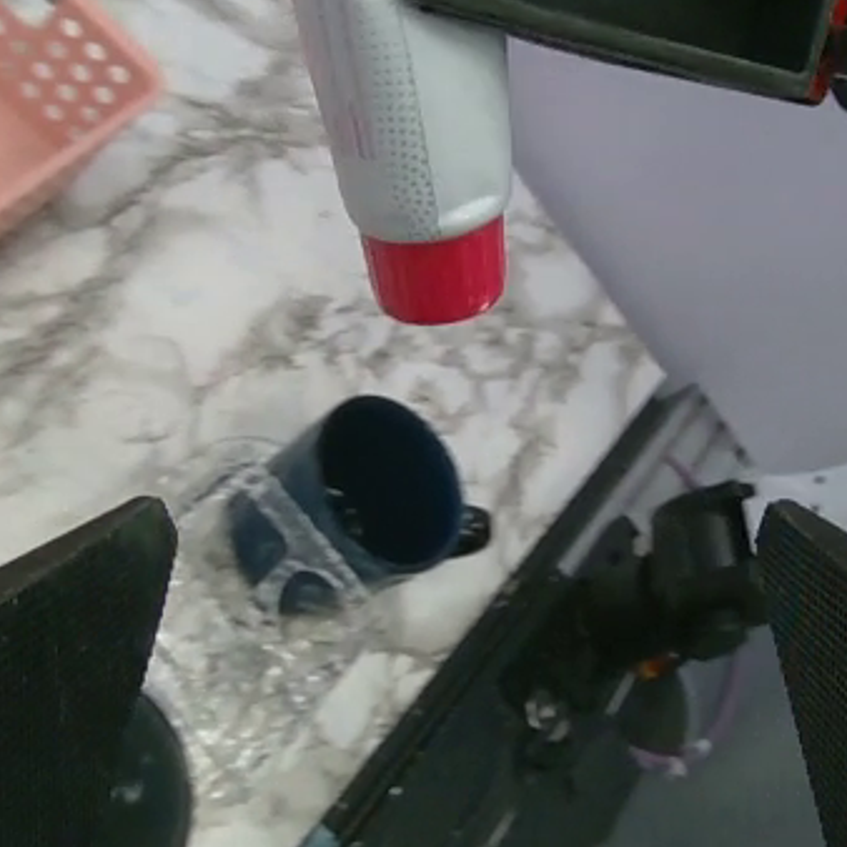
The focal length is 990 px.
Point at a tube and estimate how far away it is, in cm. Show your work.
Location: (394, 36)
Edges: (306, 58), (504, 43)
Size in the image = √((504 − 306)² + (58 − 43)²) = 199 px
Real size ≈ 3.3 cm
Distance = focal length × real size / size in the image = 990 × 3.3 / 199 = 16.4 cm
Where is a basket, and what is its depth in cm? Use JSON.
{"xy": [76, 48], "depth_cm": 48.2}
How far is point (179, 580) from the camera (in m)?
0.462
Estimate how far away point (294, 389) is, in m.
0.567
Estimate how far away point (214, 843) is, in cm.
41.9
